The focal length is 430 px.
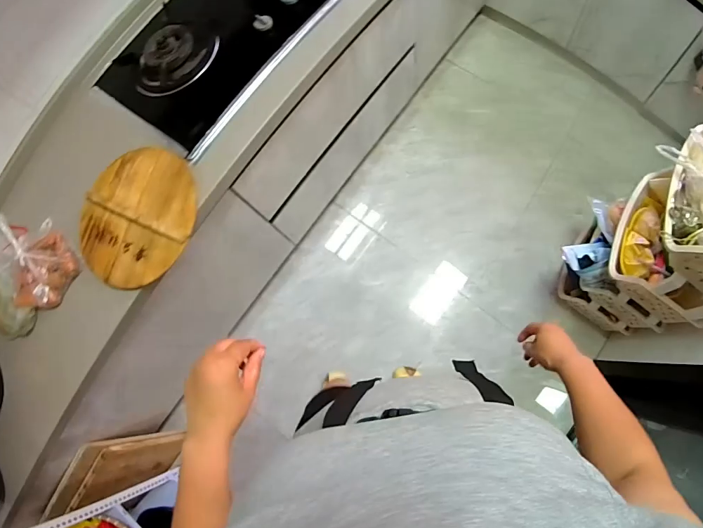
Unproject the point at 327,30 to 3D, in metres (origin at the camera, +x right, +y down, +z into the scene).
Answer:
(-0.042, -0.510, 0.846)

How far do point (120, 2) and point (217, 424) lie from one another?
111.0cm

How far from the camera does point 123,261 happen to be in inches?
30.93

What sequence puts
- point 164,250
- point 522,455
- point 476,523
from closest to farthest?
point 476,523, point 522,455, point 164,250

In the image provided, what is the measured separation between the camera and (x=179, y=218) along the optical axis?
2.563ft

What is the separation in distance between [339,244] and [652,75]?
139.0 centimetres

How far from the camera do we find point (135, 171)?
2.697 feet

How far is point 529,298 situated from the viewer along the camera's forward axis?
1466mm

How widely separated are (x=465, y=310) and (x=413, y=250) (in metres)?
0.283

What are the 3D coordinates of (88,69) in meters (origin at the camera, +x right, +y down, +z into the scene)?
(-0.687, -0.520, 0.903)

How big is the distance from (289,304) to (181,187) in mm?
858

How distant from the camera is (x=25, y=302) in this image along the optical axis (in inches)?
30.11

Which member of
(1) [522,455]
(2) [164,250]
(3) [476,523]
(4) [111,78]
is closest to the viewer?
(3) [476,523]

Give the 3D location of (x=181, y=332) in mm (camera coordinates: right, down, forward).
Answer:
(-455, 188, 1090)

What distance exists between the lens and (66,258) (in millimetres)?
795

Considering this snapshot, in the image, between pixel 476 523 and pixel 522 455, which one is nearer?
pixel 476 523

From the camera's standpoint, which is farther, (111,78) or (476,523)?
(111,78)

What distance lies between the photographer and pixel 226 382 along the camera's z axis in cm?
43.9

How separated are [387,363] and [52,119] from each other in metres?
1.291

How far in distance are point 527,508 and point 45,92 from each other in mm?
1253

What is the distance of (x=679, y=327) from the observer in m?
0.938

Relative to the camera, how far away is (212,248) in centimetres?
97.4

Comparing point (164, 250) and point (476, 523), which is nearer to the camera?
point (476, 523)
